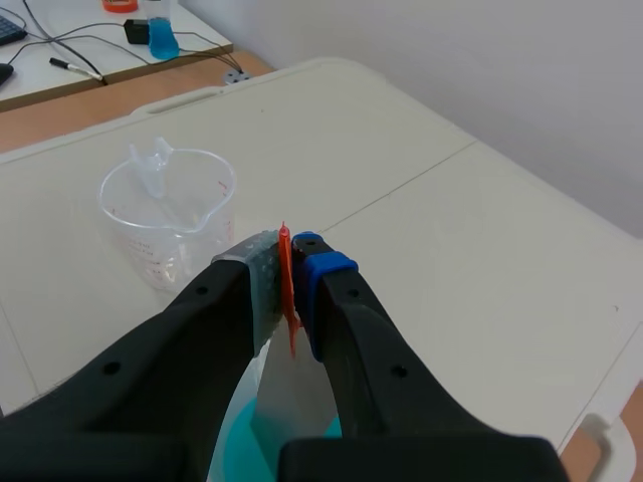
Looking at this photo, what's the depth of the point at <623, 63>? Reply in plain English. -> From the lens, the point at <623, 63> is about 47.5 centimetres away.
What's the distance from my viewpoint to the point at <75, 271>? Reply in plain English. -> The picture puts the point at <75, 271> at a depth of 32.6 centimetres.
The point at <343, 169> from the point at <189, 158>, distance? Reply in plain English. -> Going straight from the point at <343, 169> to the point at <189, 158> covers 19.0 centimetres.
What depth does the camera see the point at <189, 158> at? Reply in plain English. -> The point at <189, 158> has a depth from the camera of 31.2 centimetres.
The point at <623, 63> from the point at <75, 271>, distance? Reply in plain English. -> Measured in 3D, the distance from the point at <623, 63> to the point at <75, 271> is 64.0 centimetres.
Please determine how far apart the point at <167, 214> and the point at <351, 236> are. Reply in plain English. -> The Euclidean distance from the point at <167, 214> to the point at <351, 236> measures 17.0 centimetres.
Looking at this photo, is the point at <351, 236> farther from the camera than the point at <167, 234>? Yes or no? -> Yes.
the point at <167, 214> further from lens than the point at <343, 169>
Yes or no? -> No.
